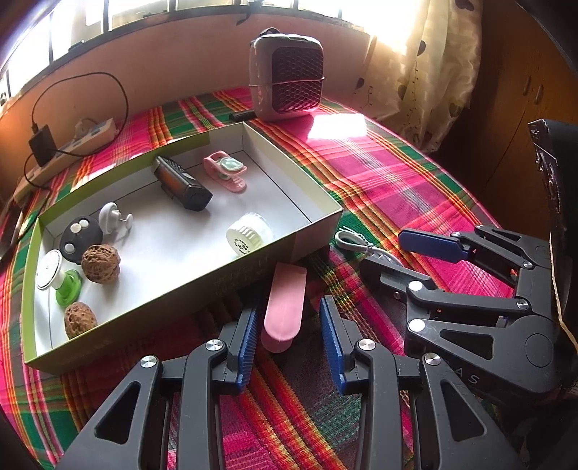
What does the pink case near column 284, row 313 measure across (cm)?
2 centimeters
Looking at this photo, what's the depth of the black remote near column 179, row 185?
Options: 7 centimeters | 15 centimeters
15 centimeters
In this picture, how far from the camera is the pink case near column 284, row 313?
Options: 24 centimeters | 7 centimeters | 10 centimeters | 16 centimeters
10 centimeters
